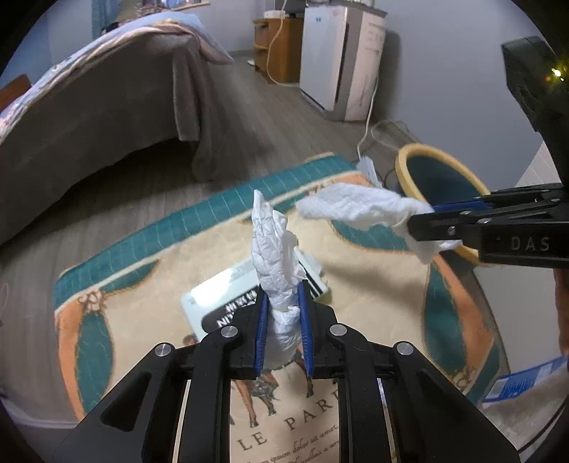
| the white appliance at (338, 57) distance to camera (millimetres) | 643 |
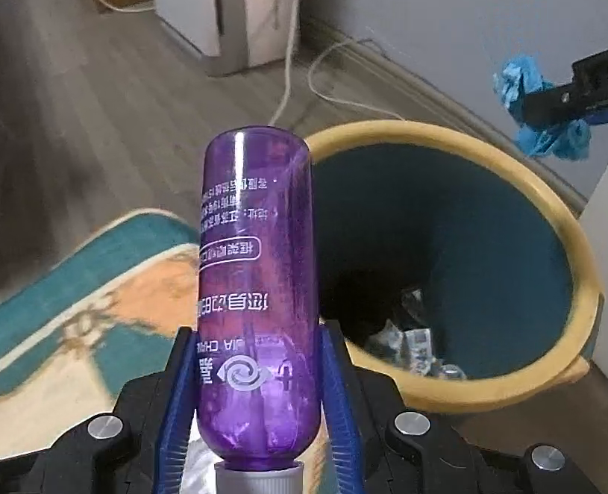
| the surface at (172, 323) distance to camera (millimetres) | 282 |
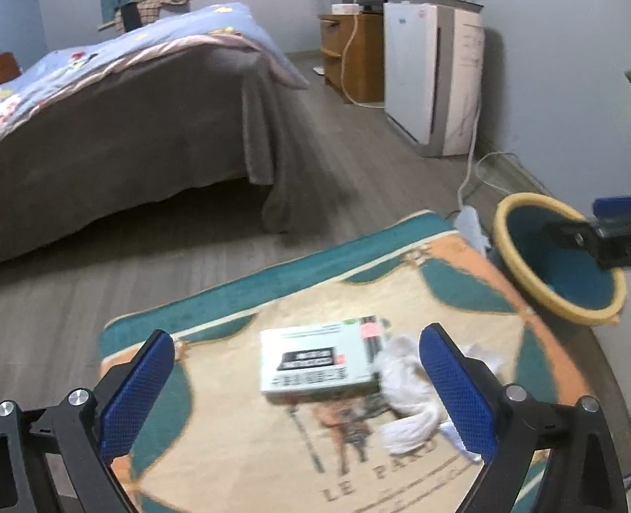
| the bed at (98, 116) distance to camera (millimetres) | 538 |
